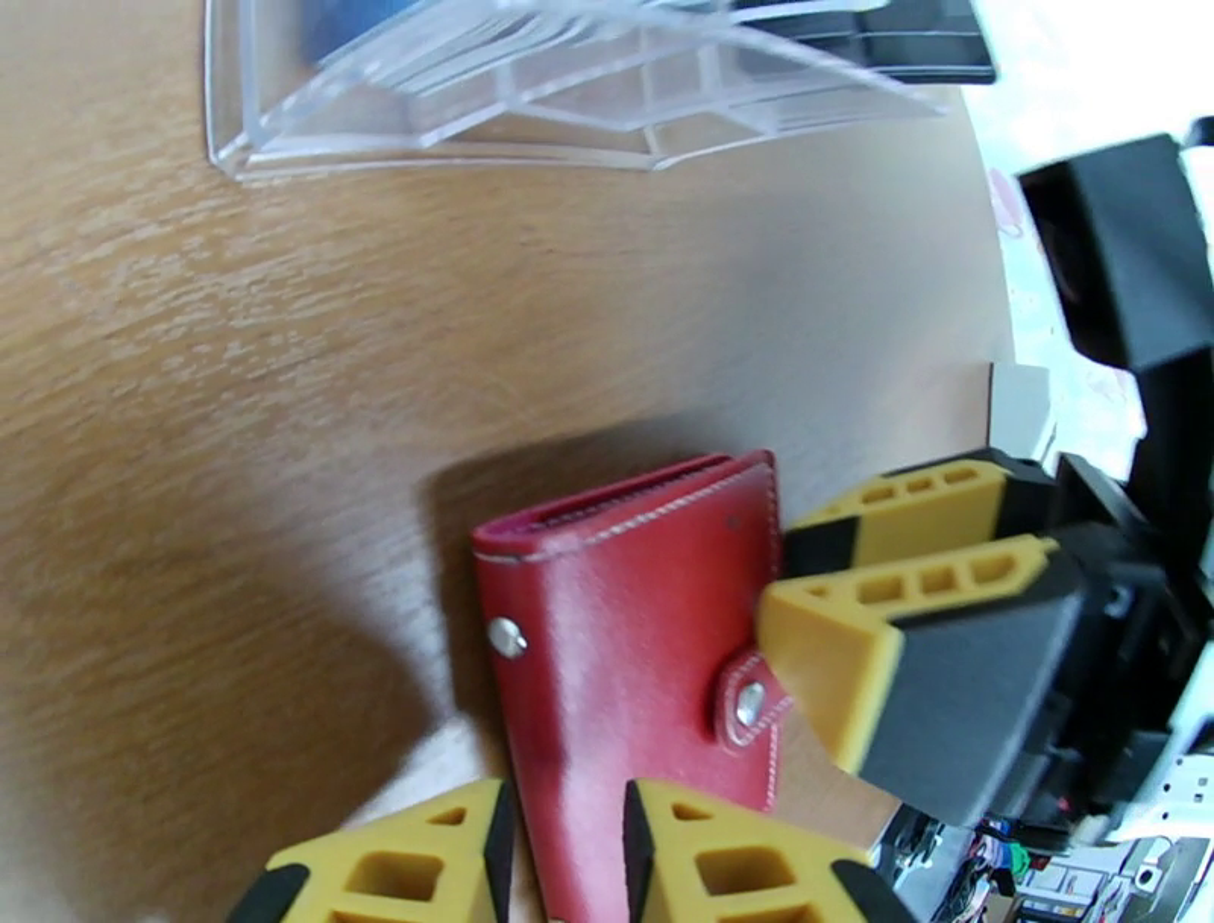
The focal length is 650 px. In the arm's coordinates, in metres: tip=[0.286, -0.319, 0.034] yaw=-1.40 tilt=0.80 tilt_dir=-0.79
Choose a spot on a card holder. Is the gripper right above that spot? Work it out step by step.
Card holder: at (630, 638)
Where the gripper would land: (546, 766)
Gap right in the image ≈ 0.017 m
Gap up in the image ≈ 0.020 m
Image right, in the arm's axes = (cos(yaw), sin(yaw)) = (cos(-1.40), sin(-1.40)) = (0.170, -0.985)
Image up, in the arm's axes = (-sin(yaw), cos(yaw)) = (0.985, 0.170)
Move = gap right * image right + gap up * image up = 0.017 * (0.170, -0.985) + 0.020 * (0.985, 0.170) = (0.023, -0.013) m
New position = tip + move = (0.286, -0.319) + (0.023, -0.013) = (0.309, -0.332) m
Length of the move = sqrt(0.023^2 + (-0.013)^2) = 0.026 m
Lined up (within 0.02 m)? 0.026 >= 0.02, so no
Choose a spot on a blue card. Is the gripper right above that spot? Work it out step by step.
Blue card: at (357, 23)
Where the gripper would land: (546, 766)
Gap right in the image ≈ -0.037 m
Gap up in the image ≈ 0.109 m
Image right, in the arm's axes = (cos(yaw), sin(yaw)) = (cos(-1.40), sin(-1.40)) = (0.170, -0.985)
Image up, in the arm's axes = (-sin(yaw), cos(yaw)) = (0.985, 0.170)
Move = gap right * image right + gap up * image up = -0.037 * (0.170, -0.985) + 0.109 * (0.985, 0.170) = (0.101, 0.055) m
New position = tip + move = (0.286, -0.319) + (0.101, 0.055) = (0.387, -0.264) m
Length of the move = sqrt(0.101^2 + 0.055^2) = 0.115 m
Lined up (within 0.02 m)? 0.115 >= 0.02, so no
